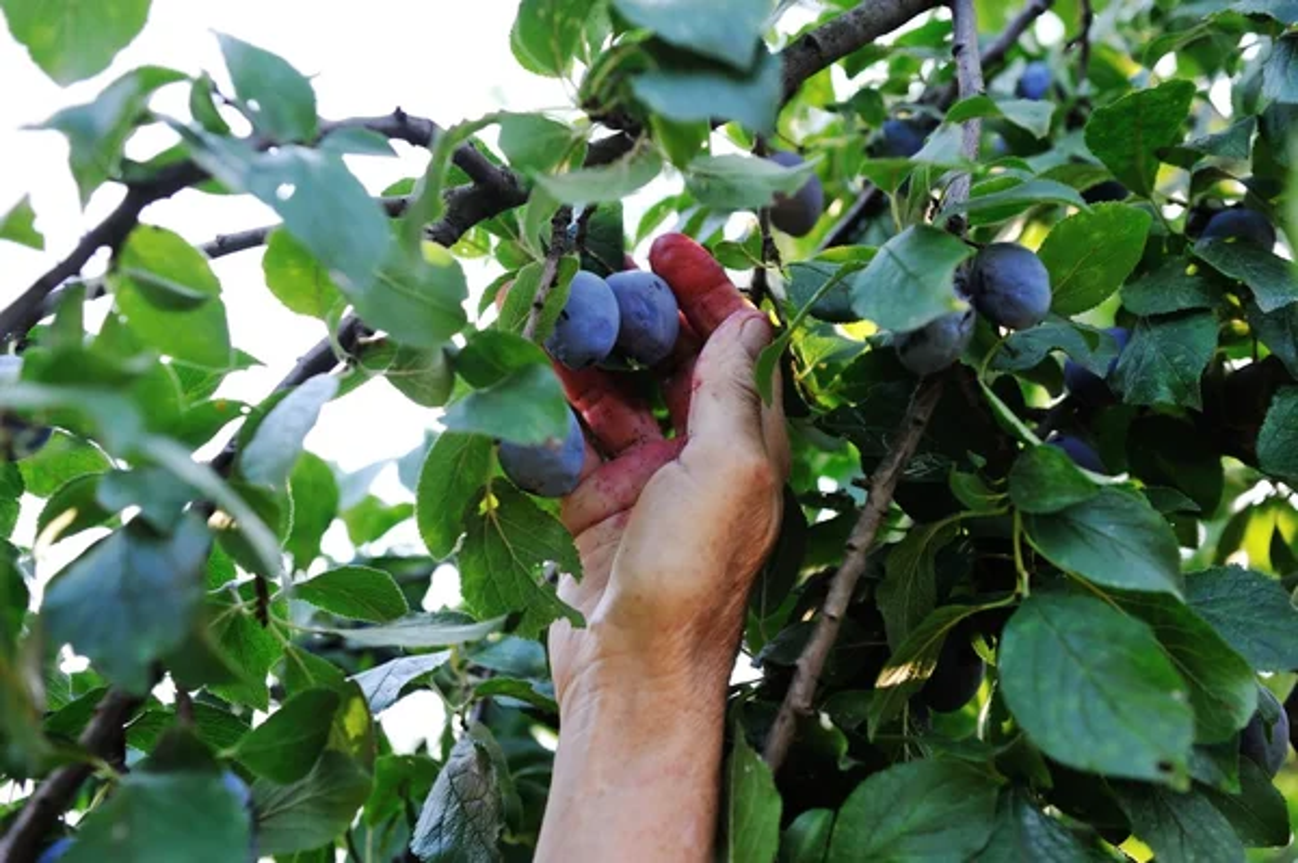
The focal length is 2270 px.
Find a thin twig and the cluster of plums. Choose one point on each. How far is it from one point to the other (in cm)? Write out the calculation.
Thin twig: at (851, 574), depth ≈ 84.8 cm
Cluster of plums: at (587, 344), depth ≈ 87.4 cm
Gap in the image plane ≈ 13.2 cm
Depth gap = 87.4 − 84.8 = 2.6 cm
Total distance = √(gap in the image plane² + depth gap²) = √(13.2² + 2.6²) = 13.5 cm
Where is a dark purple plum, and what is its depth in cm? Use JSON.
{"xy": [585, 323], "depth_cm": 87.0}
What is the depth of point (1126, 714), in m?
0.743
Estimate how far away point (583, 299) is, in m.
0.872
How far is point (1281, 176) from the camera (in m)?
0.983
